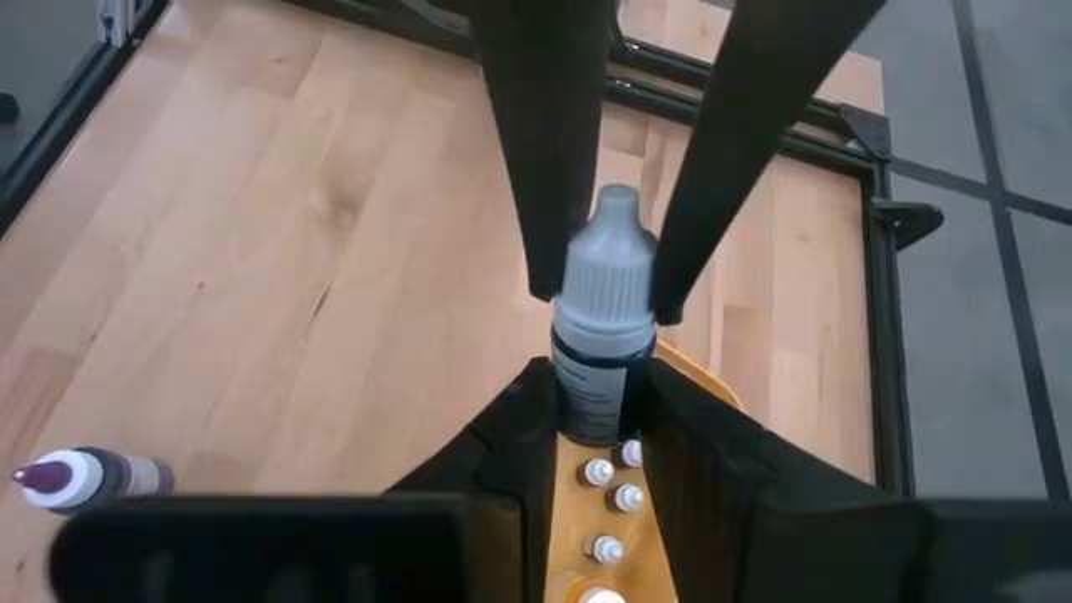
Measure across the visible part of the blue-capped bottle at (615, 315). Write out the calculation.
Actual size ≈ 1.6 cm
Edge pixels: (555, 315), (652, 315)
Size in the image = 652 - 555 = 97 px
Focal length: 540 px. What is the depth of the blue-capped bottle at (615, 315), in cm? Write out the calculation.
Distance from the camera = focal length * actual size / size in the image = 540 * 1.6 / 97 = 8.9 cm
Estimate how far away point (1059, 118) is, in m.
2.136
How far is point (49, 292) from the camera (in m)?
0.389
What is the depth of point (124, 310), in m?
0.394
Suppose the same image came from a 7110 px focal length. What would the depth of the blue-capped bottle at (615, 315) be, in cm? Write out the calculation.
Distance from the camera = focal length * actual size / size in the image = 7110 * 1.6 / 97 = 117.3 cm
